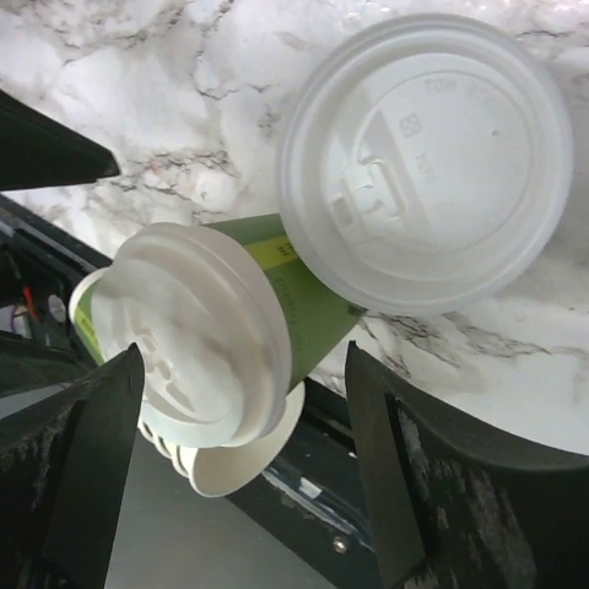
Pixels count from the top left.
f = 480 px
> Quick one: depth of the white lid at (426, 150)?
(a) 15.9 cm (b) 32.7 cm
(a) 15.9 cm
> What's the grasp width for the white lid at (426, 150)?
(a) 9.2 cm (b) 5.7 cm (c) 14.7 cm (d) 3.6 cm
(a) 9.2 cm
